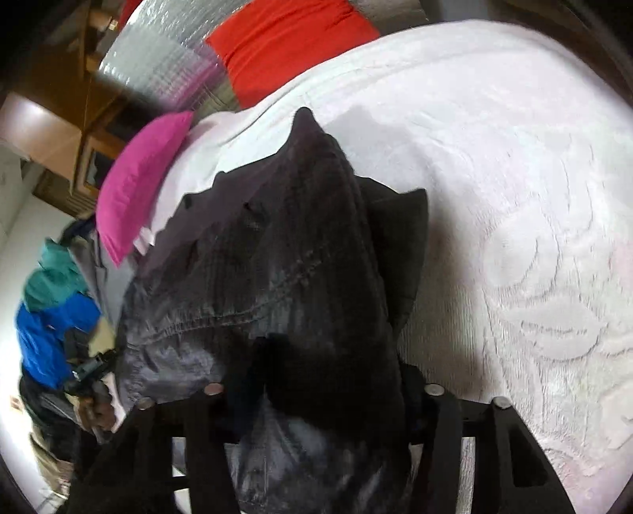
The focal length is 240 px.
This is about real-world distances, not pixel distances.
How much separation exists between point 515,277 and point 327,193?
104mm

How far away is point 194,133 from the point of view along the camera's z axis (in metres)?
0.431

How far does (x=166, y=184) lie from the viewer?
1.445 ft

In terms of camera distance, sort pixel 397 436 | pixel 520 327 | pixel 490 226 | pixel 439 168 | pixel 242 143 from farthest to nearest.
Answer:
pixel 242 143 → pixel 439 168 → pixel 490 226 → pixel 520 327 → pixel 397 436

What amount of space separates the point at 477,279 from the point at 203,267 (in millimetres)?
161

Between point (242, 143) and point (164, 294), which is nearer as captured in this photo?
point (164, 294)

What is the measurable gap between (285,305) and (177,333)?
0.088 meters

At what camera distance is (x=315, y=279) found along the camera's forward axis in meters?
0.098

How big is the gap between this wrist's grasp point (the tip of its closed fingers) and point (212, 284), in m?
0.074

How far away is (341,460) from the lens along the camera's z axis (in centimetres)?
6.7

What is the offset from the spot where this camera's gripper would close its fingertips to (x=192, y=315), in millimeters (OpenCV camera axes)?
(-79, -15, 3)

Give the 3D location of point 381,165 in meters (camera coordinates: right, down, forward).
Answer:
(0.045, -0.086, 0.164)

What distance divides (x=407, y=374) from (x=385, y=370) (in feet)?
0.037

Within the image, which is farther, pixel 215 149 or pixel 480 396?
pixel 215 149

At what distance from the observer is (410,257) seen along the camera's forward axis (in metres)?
0.108

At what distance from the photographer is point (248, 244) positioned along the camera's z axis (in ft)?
0.470

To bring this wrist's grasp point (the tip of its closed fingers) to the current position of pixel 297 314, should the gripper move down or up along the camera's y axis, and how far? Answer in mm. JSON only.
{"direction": "up", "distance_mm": 22}

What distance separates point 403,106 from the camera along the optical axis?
17.1cm

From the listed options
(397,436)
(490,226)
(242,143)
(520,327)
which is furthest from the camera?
(242,143)

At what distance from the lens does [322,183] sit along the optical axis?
112 mm

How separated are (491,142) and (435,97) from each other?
0.258 feet

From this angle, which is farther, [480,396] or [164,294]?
[164,294]

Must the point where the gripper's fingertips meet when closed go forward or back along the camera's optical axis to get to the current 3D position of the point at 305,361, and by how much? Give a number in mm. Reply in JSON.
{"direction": "back", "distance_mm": 36}

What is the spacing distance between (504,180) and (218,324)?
0.615 ft

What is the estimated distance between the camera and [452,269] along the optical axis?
0.382ft

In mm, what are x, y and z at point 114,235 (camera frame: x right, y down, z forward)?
(-478, -103, 404)

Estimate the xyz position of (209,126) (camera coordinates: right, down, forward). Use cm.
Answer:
(-25.6, -35.2, 43.3)
